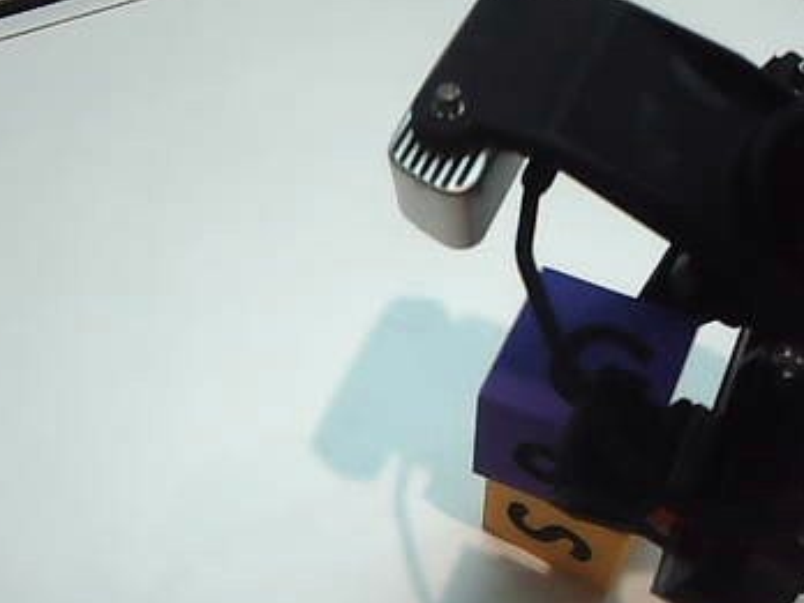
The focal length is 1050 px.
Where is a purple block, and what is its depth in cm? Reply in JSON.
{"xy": [520, 412], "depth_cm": 30.1}
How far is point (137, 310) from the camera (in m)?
0.44
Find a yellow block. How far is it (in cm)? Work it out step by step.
Pixel: (583, 551)
Edges: (482, 508), (621, 565)
Size in the image = √((621 - 482)² + (565 - 508)²) = 150 px
True size ≈ 5.2 cm
Distance from the camera = focal length × true size / size in the image = 1050 × 5.2 / 150 = 36.4 cm
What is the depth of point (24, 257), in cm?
45.9
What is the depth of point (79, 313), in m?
0.44
